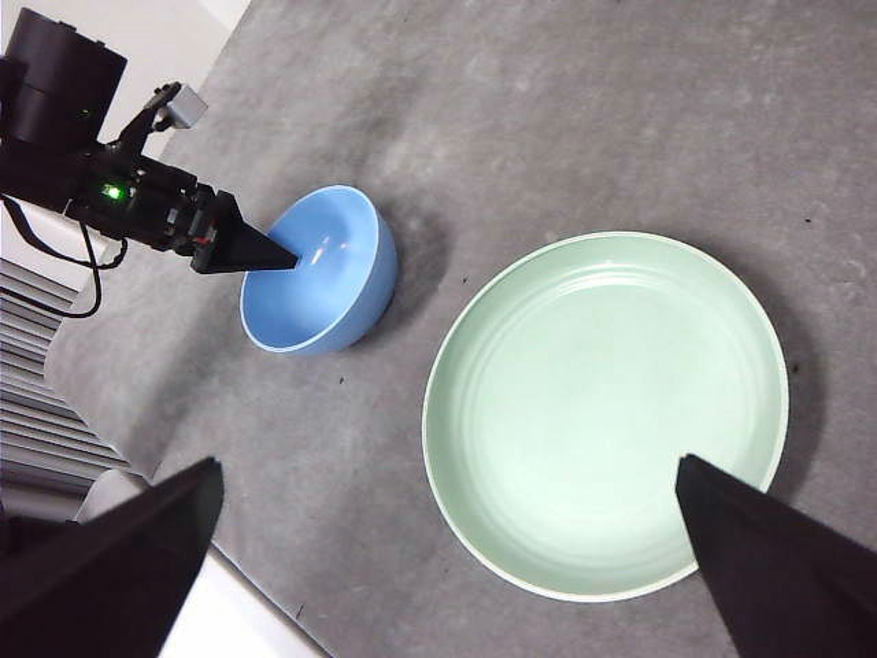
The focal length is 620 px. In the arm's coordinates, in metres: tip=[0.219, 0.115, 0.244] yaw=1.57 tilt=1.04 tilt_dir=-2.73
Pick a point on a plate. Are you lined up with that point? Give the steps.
Plate: pixel (617, 355)
Where the gripper would land if lowered straight down: (722, 605)
Error right in the image ≈ -0.026 m
Error up in the image ≈ 0.131 m
Image right, in the arm's axes = (cos(yaw), sin(yaw)) = (cos(1.57), sin(1.57)) = (0.001, 1.000)
Image up, in the arm's axes = (-sin(yaw), cos(yaw)) = (-1.000, 0.001)
Move = error right · image right + error up · image up = -0.026 · (0.001, 1.000) + 0.131 · (-1.000, 0.001) = (-0.131, -0.026) m
Goal = tip + move = (0.219, 0.115) + (-0.131, -0.026) = (0.088, 0.089) m
Distance to move = √((-0.131)² + (-0.026)²) = 0.134 m
Lined up (within 0.02 m)? 0.134 ≥ 0.02, so no
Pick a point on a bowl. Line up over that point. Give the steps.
Bowl: pixel (318, 307)
Where the gripper would land if lowered straight down: (722, 605)
Error right in the image ≈ -0.252 m
Error up in the image ≈ 0.231 m
Image right, in the arm's axes = (cos(yaw), sin(yaw)) = (cos(1.57), sin(1.57)) = (0.001, 1.000)
Image up, in the arm's axes = (-sin(yaw), cos(yaw)) = (-1.000, 0.001)
Move = error right · image right + error up · image up = -0.252 · (0.001, 1.000) + 0.231 · (-1.000, 0.001) = (-0.231, -0.252) m
Goal = tip + move = (0.219, 0.115) + (-0.231, -0.252) = (-0.012, -0.137) m
Distance to move = √((-0.231)² + (-0.252)²) = 0.342 m
Lined up already (within 0.02 m)? 0.342 ≥ 0.02, so no
